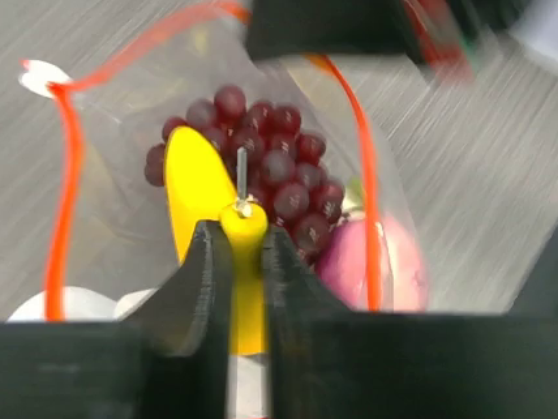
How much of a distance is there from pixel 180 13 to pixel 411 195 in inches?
11.30

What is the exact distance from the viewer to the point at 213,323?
3.37 inches

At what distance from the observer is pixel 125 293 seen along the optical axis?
0.403 m

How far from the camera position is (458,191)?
43.9 centimetres

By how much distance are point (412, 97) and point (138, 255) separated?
28.1 centimetres

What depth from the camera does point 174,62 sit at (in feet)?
1.574

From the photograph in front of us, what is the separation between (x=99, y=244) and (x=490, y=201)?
1.074 feet

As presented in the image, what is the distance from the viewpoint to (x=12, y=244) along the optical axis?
0.414 metres

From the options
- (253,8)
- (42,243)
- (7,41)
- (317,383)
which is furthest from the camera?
(7,41)

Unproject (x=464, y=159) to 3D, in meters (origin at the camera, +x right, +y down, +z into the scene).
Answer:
(0.161, -0.043, 0.449)

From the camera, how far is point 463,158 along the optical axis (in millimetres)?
449

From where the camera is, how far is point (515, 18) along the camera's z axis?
0.325 feet

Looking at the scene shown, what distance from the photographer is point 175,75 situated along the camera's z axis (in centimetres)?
47.5

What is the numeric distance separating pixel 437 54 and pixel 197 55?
0.412 m

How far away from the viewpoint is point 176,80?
1.552 feet

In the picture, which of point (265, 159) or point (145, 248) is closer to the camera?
point (265, 159)

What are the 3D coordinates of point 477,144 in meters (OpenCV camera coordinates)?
(0.175, -0.058, 0.455)

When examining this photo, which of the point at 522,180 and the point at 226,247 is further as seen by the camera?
the point at 522,180

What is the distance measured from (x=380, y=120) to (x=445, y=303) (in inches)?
6.54

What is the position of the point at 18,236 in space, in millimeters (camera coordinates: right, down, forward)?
(-216, 23, 417)

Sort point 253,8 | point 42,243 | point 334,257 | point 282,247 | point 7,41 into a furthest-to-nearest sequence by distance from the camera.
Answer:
point 7,41 → point 42,243 → point 334,257 → point 253,8 → point 282,247

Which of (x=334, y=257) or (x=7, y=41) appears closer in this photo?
(x=334, y=257)

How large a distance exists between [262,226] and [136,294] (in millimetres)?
280
